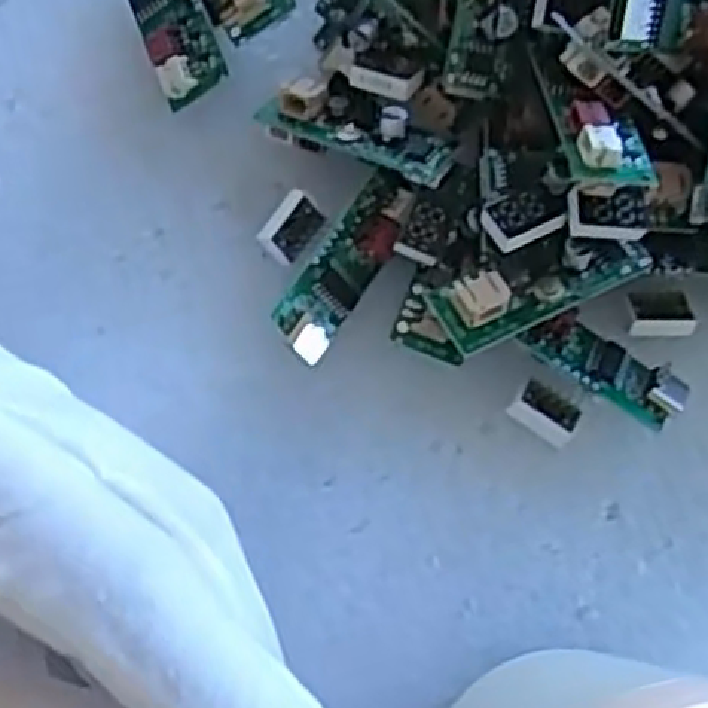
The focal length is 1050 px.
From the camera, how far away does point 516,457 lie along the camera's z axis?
0.653ft

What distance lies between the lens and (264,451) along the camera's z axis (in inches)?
7.67

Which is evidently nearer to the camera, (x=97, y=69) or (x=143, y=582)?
(x=143, y=582)

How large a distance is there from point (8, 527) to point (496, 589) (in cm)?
9.9

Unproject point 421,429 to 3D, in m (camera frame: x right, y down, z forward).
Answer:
(0.012, 0.014, 0.198)

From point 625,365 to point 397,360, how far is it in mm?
42

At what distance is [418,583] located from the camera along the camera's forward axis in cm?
19.3

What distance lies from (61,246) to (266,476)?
0.060 meters

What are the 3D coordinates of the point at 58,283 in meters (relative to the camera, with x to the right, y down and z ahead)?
(-0.058, -0.014, 0.201)

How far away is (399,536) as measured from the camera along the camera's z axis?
0.638 feet

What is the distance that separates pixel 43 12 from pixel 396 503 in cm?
12.0

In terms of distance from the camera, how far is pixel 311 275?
194 millimetres

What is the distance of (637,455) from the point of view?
0.201m

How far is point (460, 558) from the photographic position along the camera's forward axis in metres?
0.195

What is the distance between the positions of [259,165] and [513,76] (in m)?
0.050

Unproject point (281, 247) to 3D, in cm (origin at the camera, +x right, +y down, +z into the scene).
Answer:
(-1.4, -2.0, 19.7)

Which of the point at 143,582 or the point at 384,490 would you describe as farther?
the point at 384,490

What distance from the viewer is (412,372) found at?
20.0 cm

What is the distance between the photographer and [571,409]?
197 millimetres

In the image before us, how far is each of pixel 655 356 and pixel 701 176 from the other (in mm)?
34

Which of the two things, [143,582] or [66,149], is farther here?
[66,149]
